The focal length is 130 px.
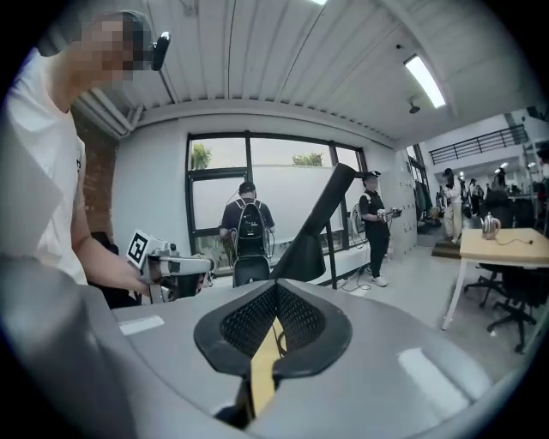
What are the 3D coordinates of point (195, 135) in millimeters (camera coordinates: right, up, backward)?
(-1302, 1332, -1691)

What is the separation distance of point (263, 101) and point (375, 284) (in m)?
3.26

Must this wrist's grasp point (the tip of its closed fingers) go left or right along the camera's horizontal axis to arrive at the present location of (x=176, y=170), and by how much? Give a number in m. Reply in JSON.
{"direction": "left", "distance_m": 1.291}

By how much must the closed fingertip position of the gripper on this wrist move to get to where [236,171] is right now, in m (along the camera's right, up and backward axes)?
(-0.579, 0.742, -1.721)

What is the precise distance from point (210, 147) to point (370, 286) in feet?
10.71

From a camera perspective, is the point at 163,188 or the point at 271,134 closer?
the point at 163,188

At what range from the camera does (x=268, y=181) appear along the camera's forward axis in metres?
2.02

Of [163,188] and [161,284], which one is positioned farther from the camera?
[163,188]

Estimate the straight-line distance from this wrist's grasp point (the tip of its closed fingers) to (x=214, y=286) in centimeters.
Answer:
186.0

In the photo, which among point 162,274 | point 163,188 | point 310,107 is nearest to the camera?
point 162,274

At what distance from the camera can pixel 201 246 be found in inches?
70.47

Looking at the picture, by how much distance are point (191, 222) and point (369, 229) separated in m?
2.61

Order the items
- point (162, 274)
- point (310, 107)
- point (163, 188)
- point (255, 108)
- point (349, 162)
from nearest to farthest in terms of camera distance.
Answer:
point (162, 274), point (163, 188), point (255, 108), point (310, 107), point (349, 162)

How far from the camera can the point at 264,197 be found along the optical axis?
1995mm

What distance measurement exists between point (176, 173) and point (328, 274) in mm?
2643

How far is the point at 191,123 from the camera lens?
1.45m

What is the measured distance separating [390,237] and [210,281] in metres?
3.29

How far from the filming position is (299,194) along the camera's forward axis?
2167 mm

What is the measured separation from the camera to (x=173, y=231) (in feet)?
4.58

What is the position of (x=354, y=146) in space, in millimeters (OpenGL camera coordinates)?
(1859, 1673, -2547)

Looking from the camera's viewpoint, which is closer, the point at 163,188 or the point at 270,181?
the point at 163,188

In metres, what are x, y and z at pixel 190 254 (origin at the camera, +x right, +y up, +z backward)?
(-1.202, -0.521, -1.591)

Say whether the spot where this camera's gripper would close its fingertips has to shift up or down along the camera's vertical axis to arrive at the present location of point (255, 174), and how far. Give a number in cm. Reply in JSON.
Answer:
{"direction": "up", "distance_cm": 72.3}

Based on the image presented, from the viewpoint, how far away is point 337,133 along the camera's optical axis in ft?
6.91

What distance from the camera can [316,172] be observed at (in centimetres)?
227.9

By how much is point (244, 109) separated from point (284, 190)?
1372 millimetres

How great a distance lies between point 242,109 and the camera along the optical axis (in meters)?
1.49
